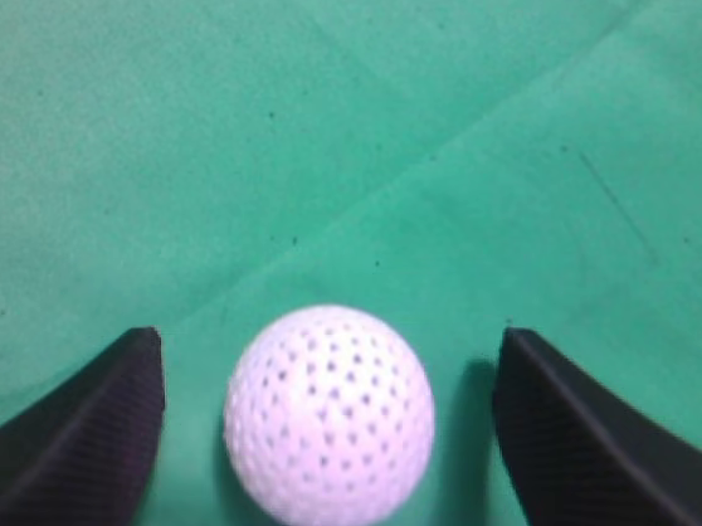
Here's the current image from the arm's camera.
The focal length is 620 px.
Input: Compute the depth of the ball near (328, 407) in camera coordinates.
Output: 105 mm
